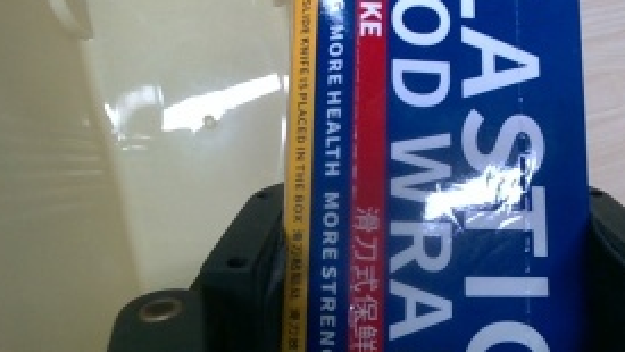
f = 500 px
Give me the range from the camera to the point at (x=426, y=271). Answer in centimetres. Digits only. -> 8.1
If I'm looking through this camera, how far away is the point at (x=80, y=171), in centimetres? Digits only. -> 31.4
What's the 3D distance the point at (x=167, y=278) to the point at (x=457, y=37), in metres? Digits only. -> 0.311
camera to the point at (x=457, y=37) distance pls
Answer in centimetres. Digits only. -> 8.9
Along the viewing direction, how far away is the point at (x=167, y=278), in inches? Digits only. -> 14.0
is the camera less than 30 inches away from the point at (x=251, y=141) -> yes
